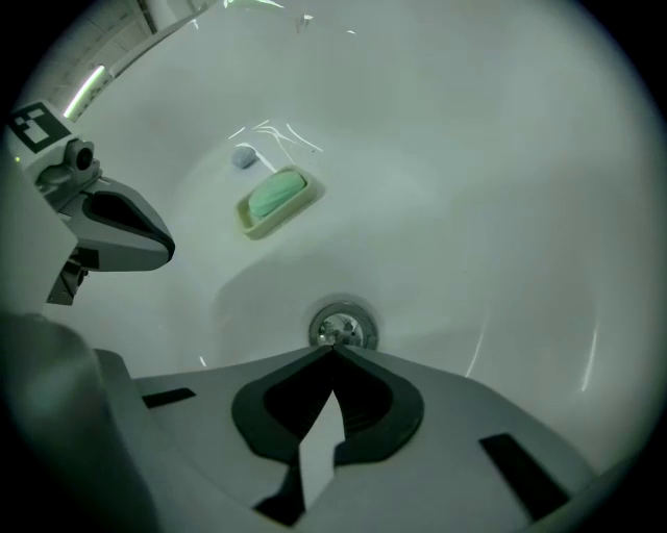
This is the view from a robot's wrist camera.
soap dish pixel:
(279, 219)
